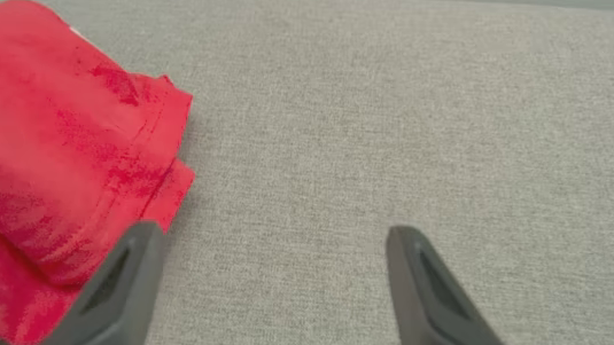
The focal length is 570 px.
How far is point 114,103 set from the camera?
0.245 metres

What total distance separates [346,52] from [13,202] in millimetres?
229

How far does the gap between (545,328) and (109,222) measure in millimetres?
170

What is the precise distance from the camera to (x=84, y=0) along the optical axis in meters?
0.394

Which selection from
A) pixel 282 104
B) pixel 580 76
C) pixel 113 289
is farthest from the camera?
pixel 580 76

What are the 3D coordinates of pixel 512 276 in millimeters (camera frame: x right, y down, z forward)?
(84, 43, 238)

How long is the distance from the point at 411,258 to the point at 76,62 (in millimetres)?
198

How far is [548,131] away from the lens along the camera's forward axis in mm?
306

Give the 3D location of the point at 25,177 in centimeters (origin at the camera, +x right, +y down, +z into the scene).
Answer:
(-9.3, 0.1, 17.8)

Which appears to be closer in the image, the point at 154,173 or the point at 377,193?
the point at 154,173

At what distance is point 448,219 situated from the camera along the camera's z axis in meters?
0.256

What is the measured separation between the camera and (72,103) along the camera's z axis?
0.723 ft

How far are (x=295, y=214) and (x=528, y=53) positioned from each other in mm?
205

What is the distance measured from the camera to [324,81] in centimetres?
32.5

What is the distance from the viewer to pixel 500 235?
0.828 feet

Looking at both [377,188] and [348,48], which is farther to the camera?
[348,48]

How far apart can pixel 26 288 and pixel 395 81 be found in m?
0.225

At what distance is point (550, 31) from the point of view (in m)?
0.394

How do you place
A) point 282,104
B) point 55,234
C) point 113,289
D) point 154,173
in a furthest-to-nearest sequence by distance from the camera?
point 282,104, point 154,173, point 55,234, point 113,289

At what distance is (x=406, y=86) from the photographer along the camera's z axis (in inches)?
12.87

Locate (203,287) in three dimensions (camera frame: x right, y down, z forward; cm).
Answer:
(-4.2, 4.6, 22.3)

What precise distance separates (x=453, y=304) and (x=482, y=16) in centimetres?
35.8
